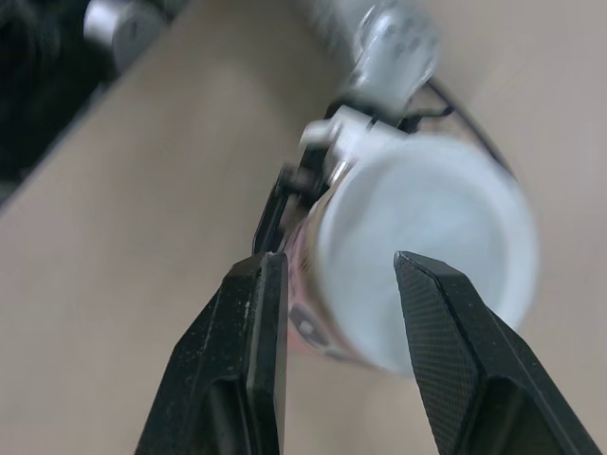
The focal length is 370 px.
Q1. What is the depth value of pixel (443, 99)?
A) 6 in
B) 11 in
A1. B)

Q2. What is the depth value of the lid seen at (427, 246)?
A) 2 in
B) 8 in
C) 4 in
D) 1 in
A2. C)

Q3. What is the depth value of pixel (382, 206)?
A) 4 in
B) 2 in
C) 1 in
A3. A)

